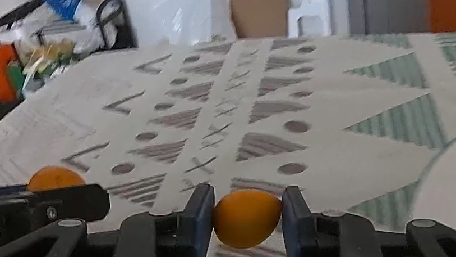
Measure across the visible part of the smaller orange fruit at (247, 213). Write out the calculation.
True size ≈ 1.7 cm
Edge pixels: (247, 189), (247, 247)
Size in pixels = 247 - 189 = 58 px
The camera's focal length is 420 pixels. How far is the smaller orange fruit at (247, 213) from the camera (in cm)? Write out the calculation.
Distance from the camera = focal length * true size / size in pixels = 420 * 1.7 / 58 = 12.3 cm
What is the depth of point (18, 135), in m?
0.378
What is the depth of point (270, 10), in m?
1.648
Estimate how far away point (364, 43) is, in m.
0.425
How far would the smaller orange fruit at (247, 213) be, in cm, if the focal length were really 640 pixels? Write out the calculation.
Distance from the camera = focal length * true size / size in pixels = 640 * 1.7 / 58 = 18.8 cm
